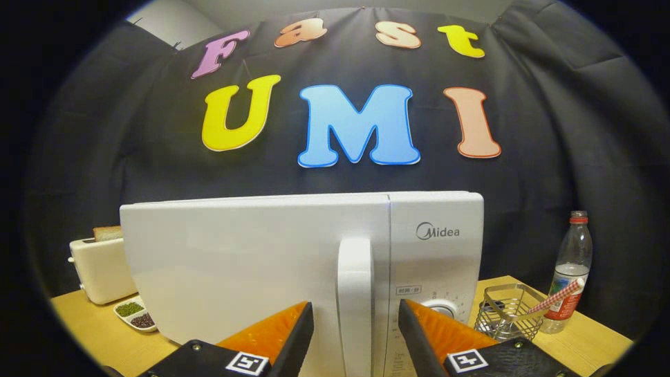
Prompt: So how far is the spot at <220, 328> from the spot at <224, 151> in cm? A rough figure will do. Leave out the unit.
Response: 65

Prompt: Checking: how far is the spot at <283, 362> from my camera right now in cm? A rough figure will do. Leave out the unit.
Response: 7

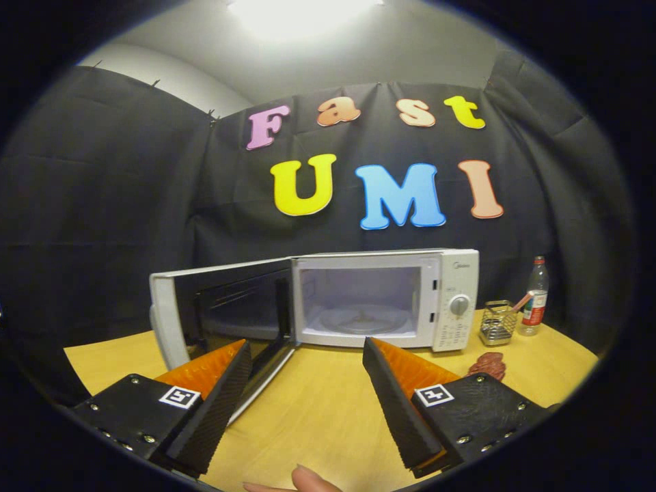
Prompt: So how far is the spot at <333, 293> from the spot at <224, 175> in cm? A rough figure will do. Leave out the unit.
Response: 93

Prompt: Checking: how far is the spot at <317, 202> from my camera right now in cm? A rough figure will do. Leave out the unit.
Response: 93

